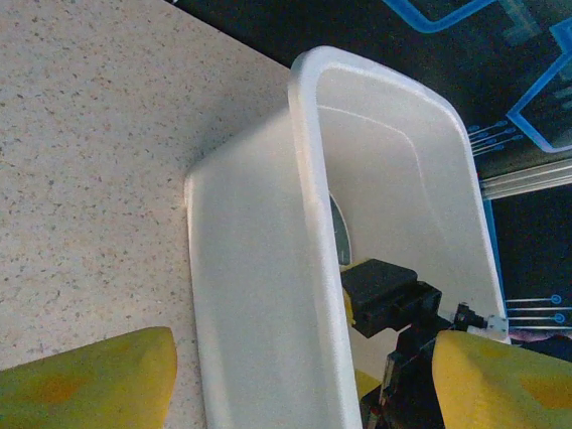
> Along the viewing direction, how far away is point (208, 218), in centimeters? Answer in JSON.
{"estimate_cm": 31.8}
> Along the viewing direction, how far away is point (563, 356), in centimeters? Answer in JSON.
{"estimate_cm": 74.2}
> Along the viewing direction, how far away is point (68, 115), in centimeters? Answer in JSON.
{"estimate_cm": 30.2}
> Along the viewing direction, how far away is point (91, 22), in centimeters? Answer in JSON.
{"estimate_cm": 32.7}
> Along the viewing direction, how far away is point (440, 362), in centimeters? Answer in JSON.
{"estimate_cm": 8.8}
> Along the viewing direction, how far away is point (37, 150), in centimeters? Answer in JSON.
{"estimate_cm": 28.3}
